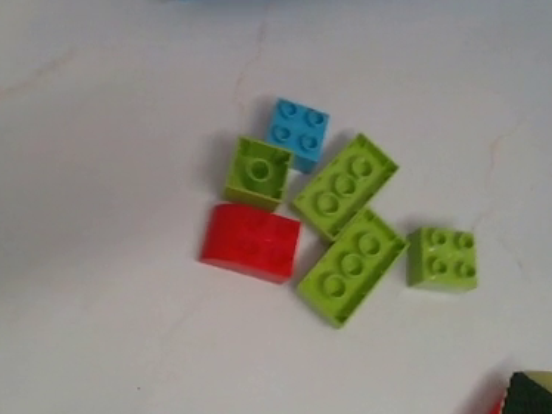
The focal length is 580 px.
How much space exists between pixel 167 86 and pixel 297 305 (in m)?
0.147

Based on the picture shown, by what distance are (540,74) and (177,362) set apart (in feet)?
1.018

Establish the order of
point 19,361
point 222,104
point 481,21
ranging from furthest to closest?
1. point 481,21
2. point 222,104
3. point 19,361

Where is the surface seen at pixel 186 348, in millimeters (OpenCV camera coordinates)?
(-46, 72, 295)

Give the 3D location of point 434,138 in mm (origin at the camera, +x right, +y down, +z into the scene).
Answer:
(99, -43, 374)

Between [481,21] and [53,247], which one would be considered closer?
[53,247]

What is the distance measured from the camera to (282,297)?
31.7 cm

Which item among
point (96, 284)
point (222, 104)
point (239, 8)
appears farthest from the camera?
point (239, 8)

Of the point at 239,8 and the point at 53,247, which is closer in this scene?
the point at 53,247

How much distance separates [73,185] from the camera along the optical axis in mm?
306

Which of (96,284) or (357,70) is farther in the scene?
(357,70)

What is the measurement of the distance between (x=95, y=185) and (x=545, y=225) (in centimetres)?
27.2

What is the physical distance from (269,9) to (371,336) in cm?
21.2

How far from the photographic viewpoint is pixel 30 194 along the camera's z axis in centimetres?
29.9

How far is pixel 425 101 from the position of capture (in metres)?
0.381

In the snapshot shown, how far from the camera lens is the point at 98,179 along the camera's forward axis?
1.021 feet

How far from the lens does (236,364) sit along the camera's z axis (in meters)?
0.300

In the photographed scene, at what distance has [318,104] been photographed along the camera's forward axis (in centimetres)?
36.1

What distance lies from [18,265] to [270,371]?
0.141 metres

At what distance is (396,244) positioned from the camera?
0.334 metres

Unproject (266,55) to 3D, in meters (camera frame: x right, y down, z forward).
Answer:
(-0.006, -0.095, 0.363)

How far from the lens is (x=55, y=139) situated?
312mm

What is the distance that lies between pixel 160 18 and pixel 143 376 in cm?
21.2
